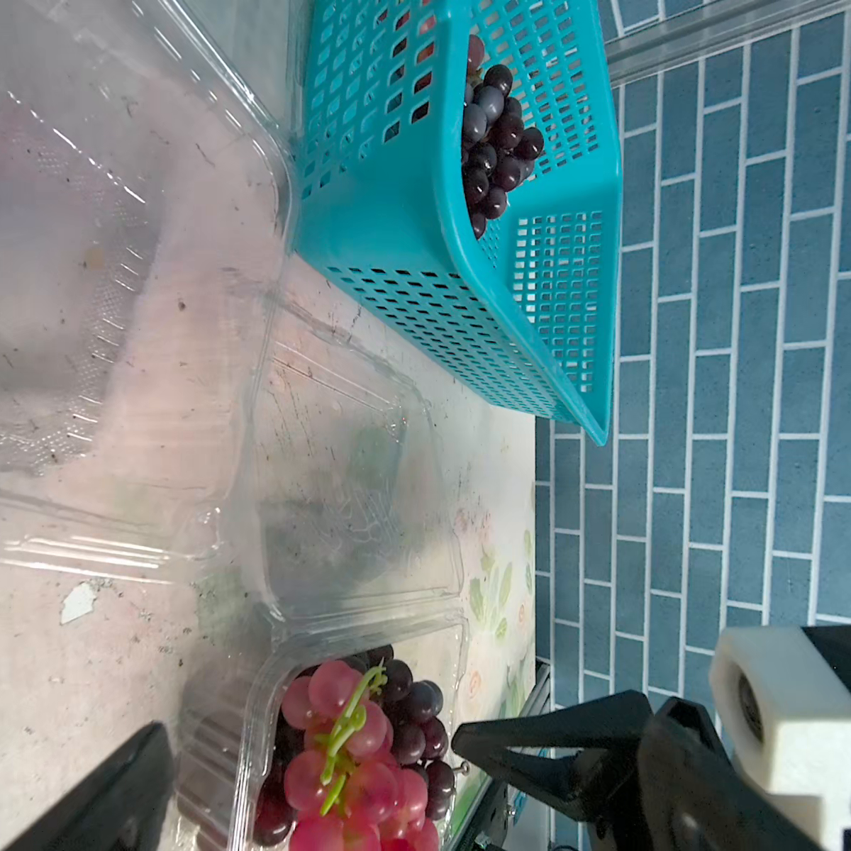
1. Give me the depth of the teal basket at pixel (503, 303). Answer in m. Round it. Leave out the unit.
0.19
2. To aim at the teal basket at pixel (503, 303), where should the TCP go, across and up or down in m? Round it. Leave out the unit. Count right and up as positive.
0.04, 0.05
